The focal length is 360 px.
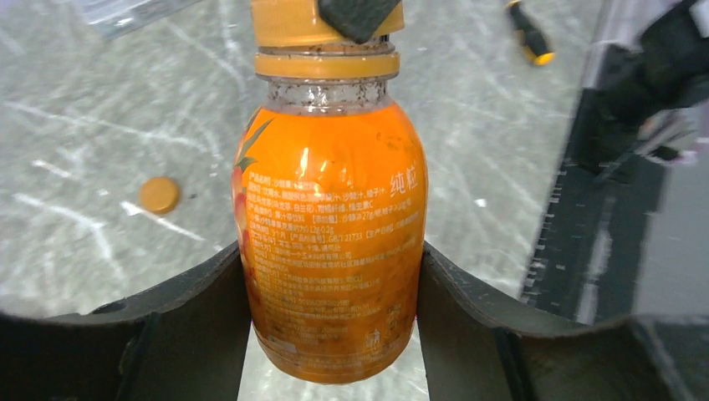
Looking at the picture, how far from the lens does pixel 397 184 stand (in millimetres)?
97

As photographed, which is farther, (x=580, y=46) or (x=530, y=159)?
(x=580, y=46)

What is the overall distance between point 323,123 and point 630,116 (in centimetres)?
47.7

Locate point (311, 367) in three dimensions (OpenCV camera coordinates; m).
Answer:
(-0.014, 0.053, 0.117)

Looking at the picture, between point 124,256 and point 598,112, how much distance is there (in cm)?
57.6

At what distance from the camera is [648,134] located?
1.467ft

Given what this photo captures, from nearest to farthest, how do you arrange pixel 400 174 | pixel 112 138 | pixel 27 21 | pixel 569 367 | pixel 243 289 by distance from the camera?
pixel 569 367
pixel 400 174
pixel 243 289
pixel 112 138
pixel 27 21

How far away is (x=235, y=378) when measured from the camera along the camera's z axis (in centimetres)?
11.6

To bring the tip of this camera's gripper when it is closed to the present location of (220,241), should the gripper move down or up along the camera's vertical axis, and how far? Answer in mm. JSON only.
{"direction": "down", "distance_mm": 23}

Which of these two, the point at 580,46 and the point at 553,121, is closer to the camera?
the point at 553,121

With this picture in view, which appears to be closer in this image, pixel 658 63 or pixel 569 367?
pixel 569 367

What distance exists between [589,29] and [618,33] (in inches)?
1.63

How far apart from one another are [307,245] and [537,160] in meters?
0.419

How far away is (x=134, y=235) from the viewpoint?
1.239 feet

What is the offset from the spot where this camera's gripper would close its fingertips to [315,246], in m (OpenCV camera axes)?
(-0.004, -0.006, -0.054)

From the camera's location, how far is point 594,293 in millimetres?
390

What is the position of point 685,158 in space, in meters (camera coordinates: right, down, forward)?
(0.415, -0.056, 0.447)

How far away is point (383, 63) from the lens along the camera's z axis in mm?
91

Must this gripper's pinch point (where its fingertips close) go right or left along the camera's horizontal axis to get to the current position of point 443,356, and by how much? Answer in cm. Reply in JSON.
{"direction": "right", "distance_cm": 3.1}

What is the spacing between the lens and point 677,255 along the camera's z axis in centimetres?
41.0

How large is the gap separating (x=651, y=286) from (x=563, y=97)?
0.816 feet

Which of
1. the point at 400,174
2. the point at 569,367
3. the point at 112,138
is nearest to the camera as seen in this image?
the point at 569,367

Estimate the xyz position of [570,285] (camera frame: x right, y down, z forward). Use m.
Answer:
(0.238, 0.090, 0.392)

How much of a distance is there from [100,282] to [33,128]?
0.202 m

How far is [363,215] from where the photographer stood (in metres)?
0.094

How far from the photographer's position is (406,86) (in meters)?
0.454

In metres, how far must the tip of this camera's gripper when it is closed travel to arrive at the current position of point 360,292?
0.046
